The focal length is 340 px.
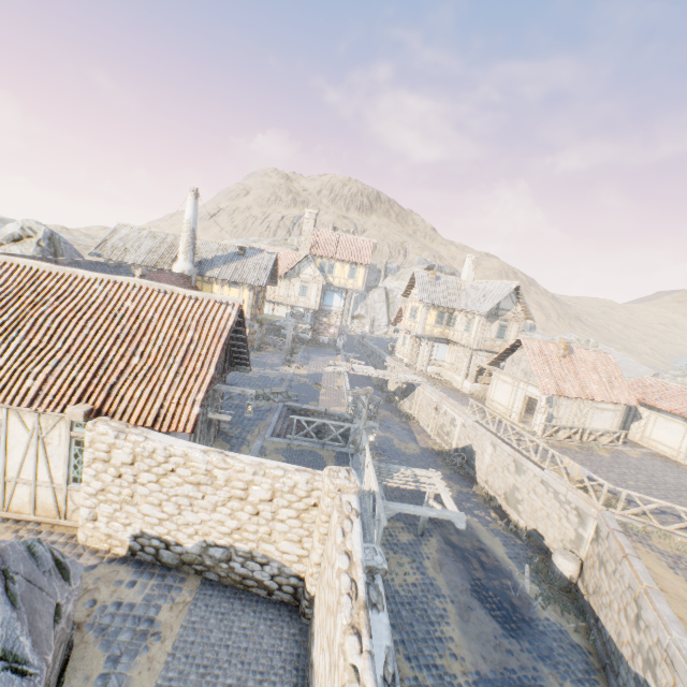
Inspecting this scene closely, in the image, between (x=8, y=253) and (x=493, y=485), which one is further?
(x=493, y=485)

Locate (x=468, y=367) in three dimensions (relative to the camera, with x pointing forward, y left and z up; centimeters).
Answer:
(3039, -1106, -214)

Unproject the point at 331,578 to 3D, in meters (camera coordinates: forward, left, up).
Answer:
(5.45, 0.20, -3.72)

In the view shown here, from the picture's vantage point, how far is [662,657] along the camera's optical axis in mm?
8695

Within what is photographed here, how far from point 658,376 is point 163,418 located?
45.0 m

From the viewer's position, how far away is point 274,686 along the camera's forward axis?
600 centimetres

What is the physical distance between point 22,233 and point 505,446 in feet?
107

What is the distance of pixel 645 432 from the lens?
24281mm

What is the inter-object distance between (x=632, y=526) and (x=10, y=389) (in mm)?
20417

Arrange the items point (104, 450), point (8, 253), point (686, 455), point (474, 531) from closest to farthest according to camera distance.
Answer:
point (104, 450) → point (8, 253) → point (474, 531) → point (686, 455)

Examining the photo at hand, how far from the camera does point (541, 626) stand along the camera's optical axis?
12062 millimetres

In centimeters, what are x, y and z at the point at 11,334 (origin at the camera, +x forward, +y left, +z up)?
(890, 861, 24)

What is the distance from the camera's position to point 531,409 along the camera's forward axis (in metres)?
27.3

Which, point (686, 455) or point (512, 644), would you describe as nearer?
point (512, 644)

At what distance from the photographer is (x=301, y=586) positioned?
24.5ft

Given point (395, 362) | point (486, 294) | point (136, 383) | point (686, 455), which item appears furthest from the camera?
point (395, 362)

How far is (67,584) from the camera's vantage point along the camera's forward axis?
4.93 m

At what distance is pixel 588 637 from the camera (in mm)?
11992

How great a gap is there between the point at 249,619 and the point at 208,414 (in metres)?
6.07

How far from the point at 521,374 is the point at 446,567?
578 inches

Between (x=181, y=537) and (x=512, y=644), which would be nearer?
(x=181, y=537)

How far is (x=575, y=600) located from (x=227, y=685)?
13.9m

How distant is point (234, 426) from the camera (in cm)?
1548
